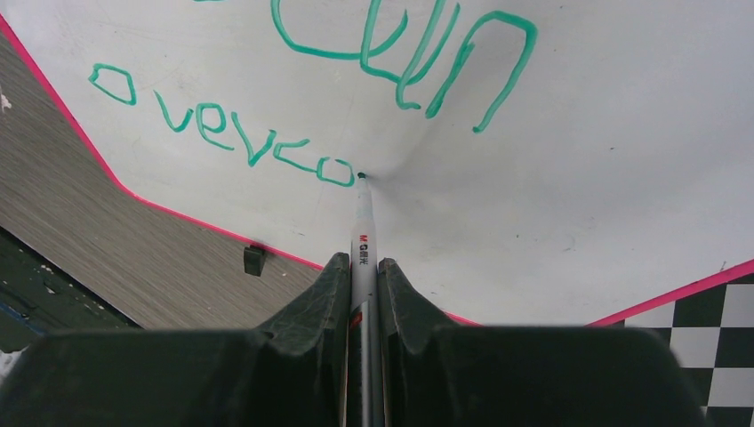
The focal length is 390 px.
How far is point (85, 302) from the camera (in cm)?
34.9
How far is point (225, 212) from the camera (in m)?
0.268
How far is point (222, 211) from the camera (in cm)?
26.7
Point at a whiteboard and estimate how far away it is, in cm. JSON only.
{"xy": [541, 122], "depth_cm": 13.0}
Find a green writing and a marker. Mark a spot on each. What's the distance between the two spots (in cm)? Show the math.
Green writing: pixel (98, 67), depth: about 18.1 cm
Marker: pixel (364, 404), depth: about 9.2 cm
Gap in the image plane: about 17.4 cm
Depth gap = 18.1 - 9.2 = 8.9 cm
Distance = sqrt(gap in the image plane^2 + depth gap^2) = sqrt(17.4^2 + 8.9^2) = 19.5 cm
